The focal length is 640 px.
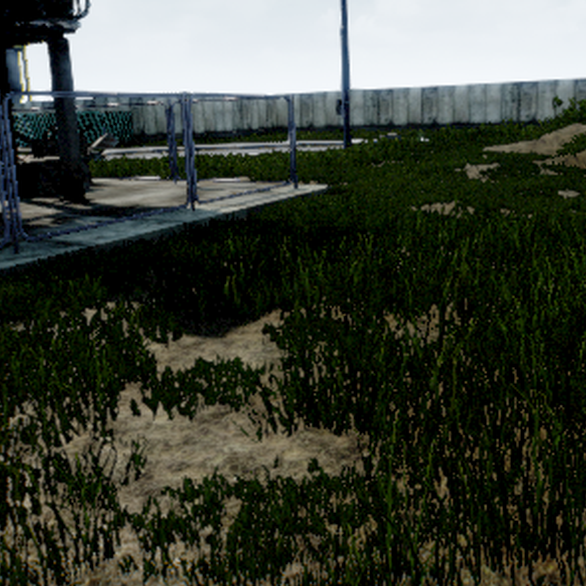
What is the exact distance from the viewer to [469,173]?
579 inches

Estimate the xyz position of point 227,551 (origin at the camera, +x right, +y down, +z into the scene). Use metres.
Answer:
(-0.28, 1.10, 2.86)

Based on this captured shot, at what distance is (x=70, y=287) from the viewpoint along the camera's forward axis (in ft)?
22.9

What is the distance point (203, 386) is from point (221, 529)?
148cm

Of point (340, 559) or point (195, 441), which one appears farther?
point (195, 441)

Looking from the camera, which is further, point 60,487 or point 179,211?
point 179,211

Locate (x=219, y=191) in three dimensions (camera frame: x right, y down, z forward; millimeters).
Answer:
(-1738, -2452, 15029)

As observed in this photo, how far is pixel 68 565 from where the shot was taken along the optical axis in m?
2.88

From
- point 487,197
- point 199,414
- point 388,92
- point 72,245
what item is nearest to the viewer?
point 199,414

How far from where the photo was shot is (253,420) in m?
3.89

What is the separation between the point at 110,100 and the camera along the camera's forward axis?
157 ft

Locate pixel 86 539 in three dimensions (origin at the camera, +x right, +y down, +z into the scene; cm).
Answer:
(-90, 107, 292)

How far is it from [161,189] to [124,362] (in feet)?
38.2

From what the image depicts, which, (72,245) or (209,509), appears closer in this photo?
(209,509)

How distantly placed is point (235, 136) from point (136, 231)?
39314mm

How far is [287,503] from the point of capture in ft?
10.1

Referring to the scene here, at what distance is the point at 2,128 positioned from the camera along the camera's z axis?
27.4 ft

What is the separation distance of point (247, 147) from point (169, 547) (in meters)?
35.3

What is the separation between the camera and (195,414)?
420 centimetres

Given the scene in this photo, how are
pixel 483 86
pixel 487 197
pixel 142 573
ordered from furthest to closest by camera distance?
pixel 483 86 → pixel 487 197 → pixel 142 573

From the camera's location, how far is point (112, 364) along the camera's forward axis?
197 inches

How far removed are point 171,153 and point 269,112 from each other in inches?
1557

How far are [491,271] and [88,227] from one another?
626 cm
